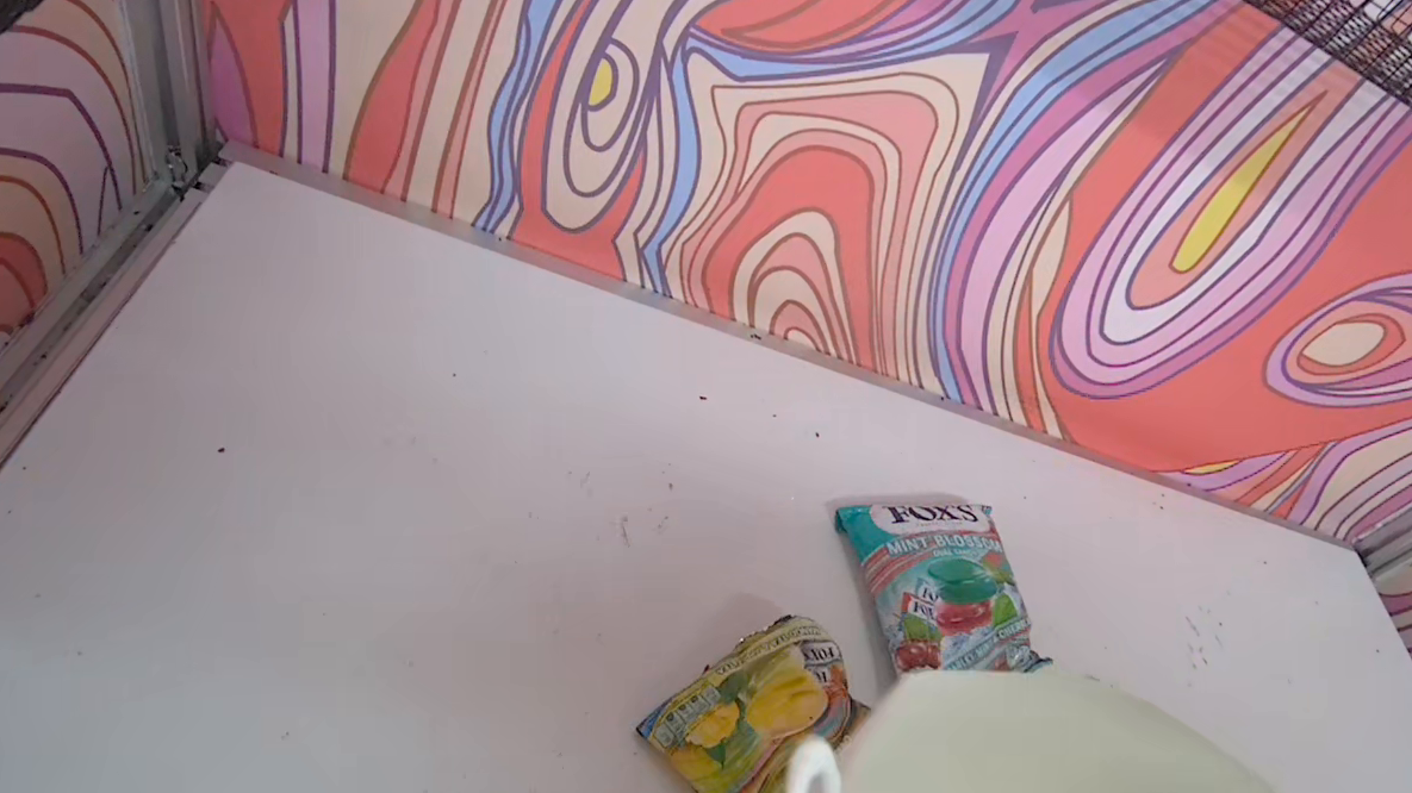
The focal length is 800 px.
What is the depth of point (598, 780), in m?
0.42
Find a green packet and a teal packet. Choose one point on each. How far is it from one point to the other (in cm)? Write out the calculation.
Green packet: at (769, 694), depth ≈ 44.3 cm
Teal packet: at (951, 610), depth ≈ 54.4 cm
Difference in the image plane ≈ 12.7 cm
Depth difference = 54.4 - 44.3 = 10.1 cm
Distance = √(difference in the image plane² + depth difference²) = √(12.7² + 10.1²) = 16.2 cm
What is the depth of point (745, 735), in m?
0.43
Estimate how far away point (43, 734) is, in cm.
34.0
